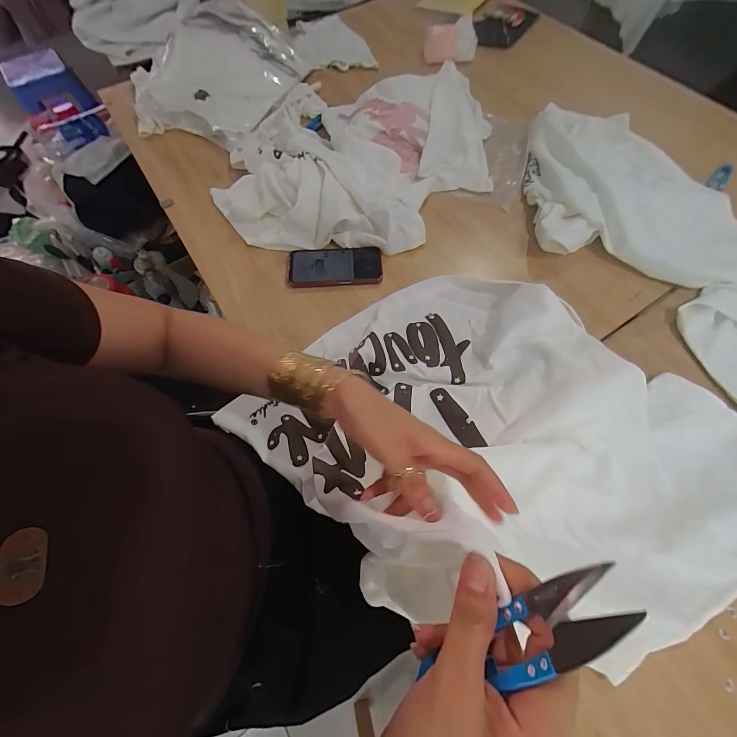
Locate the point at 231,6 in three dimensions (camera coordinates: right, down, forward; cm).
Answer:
(-34.2, -91.3, 81.6)

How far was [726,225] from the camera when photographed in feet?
1.876

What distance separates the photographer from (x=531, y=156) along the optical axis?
2.164 ft

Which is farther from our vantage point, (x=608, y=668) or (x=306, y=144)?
(x=306, y=144)

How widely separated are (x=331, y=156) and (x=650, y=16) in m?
1.552

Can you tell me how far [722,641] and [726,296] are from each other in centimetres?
47.8

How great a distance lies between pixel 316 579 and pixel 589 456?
37.0 cm

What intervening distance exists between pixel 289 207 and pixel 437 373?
0.385m

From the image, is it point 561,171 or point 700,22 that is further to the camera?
point 700,22

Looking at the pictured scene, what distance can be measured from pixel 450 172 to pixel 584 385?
477mm

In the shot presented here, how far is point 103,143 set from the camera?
970mm

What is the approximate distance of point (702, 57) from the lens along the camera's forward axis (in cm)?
124.2

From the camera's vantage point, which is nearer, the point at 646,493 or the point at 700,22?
the point at 646,493

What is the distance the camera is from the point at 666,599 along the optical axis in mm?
356

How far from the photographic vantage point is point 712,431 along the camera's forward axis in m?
0.426

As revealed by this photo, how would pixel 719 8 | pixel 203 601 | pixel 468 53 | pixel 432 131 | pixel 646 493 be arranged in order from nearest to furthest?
pixel 203 601, pixel 646 493, pixel 432 131, pixel 468 53, pixel 719 8

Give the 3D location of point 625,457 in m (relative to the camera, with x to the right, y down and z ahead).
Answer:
(0.332, 0.113, 0.419)

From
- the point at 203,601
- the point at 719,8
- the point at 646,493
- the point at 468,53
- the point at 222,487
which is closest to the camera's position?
the point at 203,601

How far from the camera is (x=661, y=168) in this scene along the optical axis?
23.41 inches

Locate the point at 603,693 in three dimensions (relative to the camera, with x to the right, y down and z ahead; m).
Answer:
(0.245, 0.337, 0.338)

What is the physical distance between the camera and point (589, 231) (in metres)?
0.550

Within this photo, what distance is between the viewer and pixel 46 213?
2.877 feet

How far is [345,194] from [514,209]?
329mm
